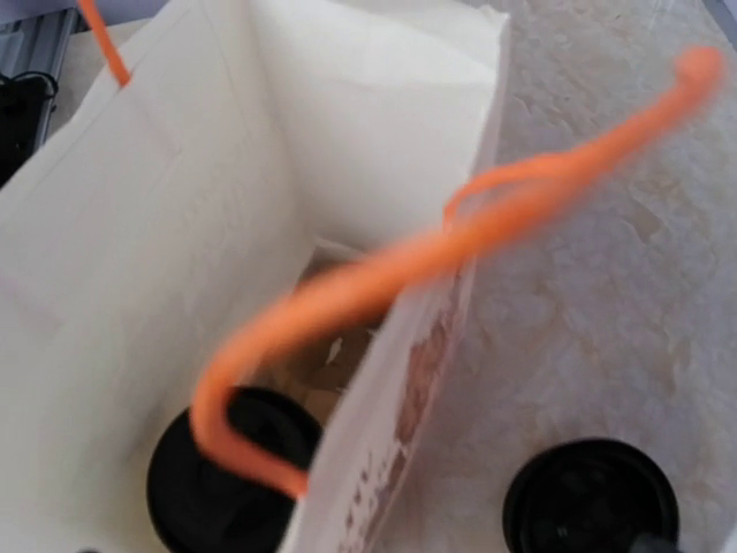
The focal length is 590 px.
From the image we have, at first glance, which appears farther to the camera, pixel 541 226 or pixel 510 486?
pixel 541 226

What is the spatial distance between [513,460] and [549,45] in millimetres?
392

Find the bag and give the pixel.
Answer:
(81, 380)

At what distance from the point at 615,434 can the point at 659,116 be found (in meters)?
0.296

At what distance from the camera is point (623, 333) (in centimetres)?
40.2

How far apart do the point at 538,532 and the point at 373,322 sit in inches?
7.25

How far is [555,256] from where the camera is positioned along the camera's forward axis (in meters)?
0.432

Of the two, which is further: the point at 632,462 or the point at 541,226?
the point at 541,226

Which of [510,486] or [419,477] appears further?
[419,477]

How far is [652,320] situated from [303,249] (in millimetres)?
258

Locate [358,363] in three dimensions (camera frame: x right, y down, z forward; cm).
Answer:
(-0.3, 5.9, 40.2)

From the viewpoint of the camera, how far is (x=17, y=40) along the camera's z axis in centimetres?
58.3

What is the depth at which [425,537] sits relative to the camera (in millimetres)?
349

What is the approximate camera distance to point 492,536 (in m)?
0.347

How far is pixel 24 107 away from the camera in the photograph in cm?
51.0

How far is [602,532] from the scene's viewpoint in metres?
0.285

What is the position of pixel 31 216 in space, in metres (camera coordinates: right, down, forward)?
(-0.107, -0.020, 0.174)

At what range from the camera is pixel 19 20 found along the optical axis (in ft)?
1.971
